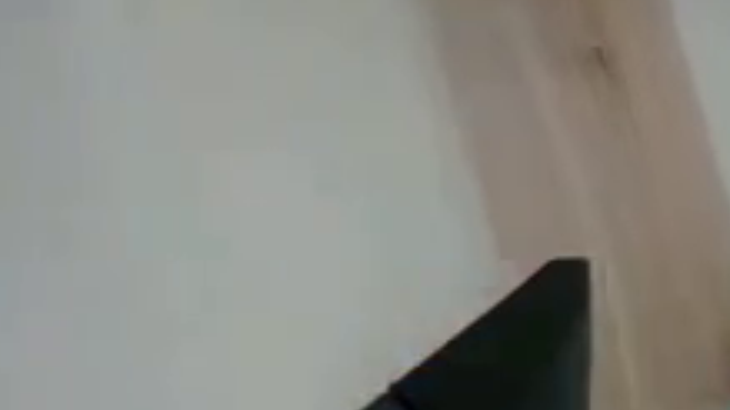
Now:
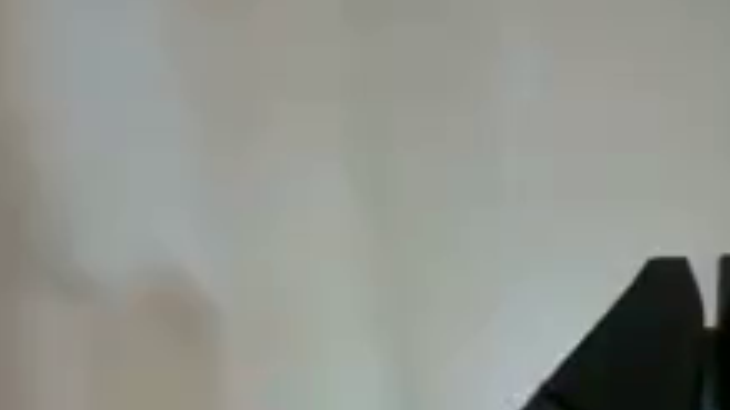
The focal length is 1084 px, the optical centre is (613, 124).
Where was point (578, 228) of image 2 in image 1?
[170, 160]
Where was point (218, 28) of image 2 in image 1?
out of view
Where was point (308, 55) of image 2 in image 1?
out of view
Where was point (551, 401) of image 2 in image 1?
on the gripper
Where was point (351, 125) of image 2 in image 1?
out of view
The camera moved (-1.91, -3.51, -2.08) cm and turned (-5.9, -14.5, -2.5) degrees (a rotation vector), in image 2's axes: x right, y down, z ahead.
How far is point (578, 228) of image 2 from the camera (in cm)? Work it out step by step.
Match in image 1: (170, 160)
Lens distortion: small
With the camera's turn undone = (170, 160) rotated by (5.9, 14.5, 2.5) degrees = (467, 37)
Parallax in y = 37 - 228 = -191 px
Pixels from centre = 37 - 124 = -87 px
Depth = (focal length * move down - pixels from centre * move ahead) / parallax = (1084 * (-3.51) - (-87) * (-2.08)) / (-191) = (-3804.84 - 180.96) / (-191) = -3985.8 / (-191) = 20.9 cm
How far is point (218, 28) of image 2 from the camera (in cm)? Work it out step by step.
Match in image 1: out of view, so can't triangulate
Depth by eye: about 23.5 cm
